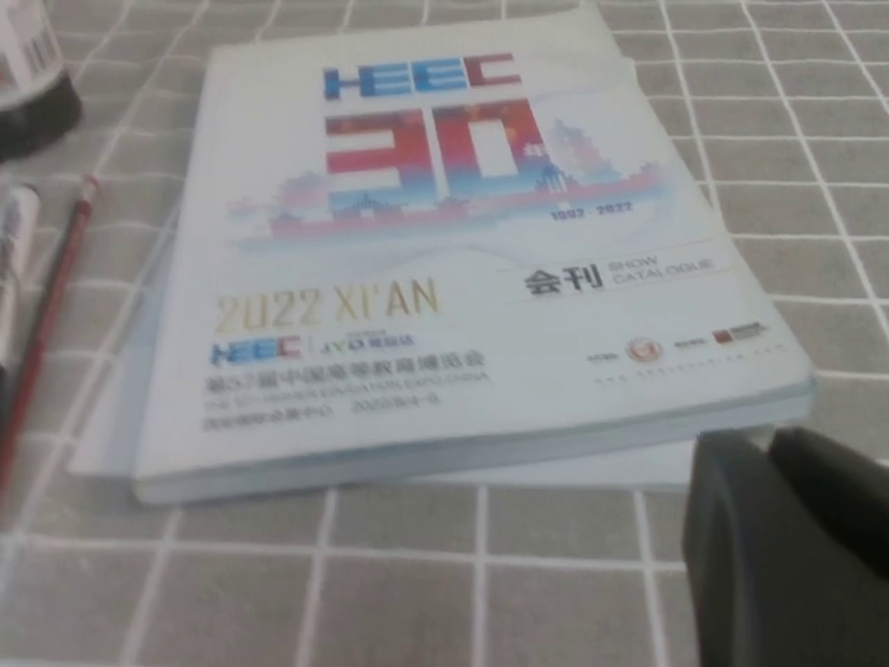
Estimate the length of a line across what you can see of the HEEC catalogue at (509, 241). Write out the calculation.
True size ≈ 21.3 cm
Edge pixels: (166, 277), (720, 219)
Apparent size = √((720 - 166)² + (277 - 219)²) = 557 px
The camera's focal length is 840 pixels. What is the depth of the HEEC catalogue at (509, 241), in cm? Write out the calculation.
Depth = focal length · true size / apparent size = 840 · 21.3 / 557 = 32.1 cm
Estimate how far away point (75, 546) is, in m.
0.257
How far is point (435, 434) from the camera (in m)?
0.260
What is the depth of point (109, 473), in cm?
27.6
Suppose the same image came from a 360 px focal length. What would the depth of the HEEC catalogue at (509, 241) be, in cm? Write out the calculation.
Depth = focal length · true size / apparent size = 360 · 21.3 / 557 = 13.8 cm
